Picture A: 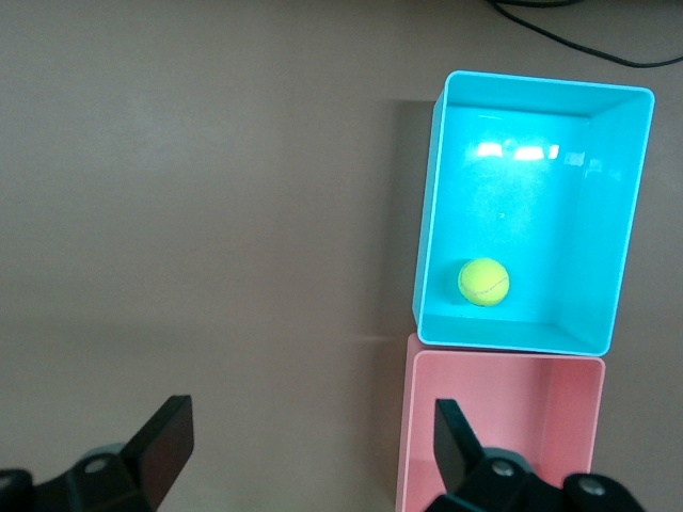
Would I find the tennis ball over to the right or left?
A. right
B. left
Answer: A
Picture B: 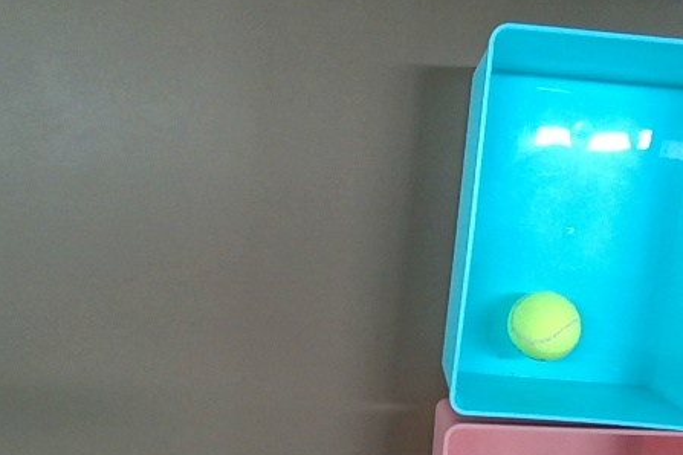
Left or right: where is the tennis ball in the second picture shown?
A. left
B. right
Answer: B
